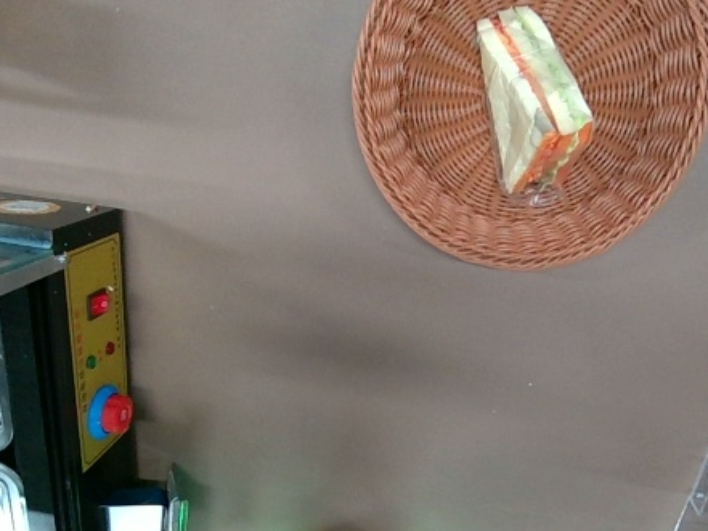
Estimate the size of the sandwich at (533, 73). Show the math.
True span ≈ 14.5 cm
Edges: (522, 7), (552, 183)
Span in the image = √((552 − 522)² + (183 − 7)²) = 179 px
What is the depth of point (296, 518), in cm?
76.2
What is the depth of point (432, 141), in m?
0.57
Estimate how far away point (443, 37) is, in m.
0.54
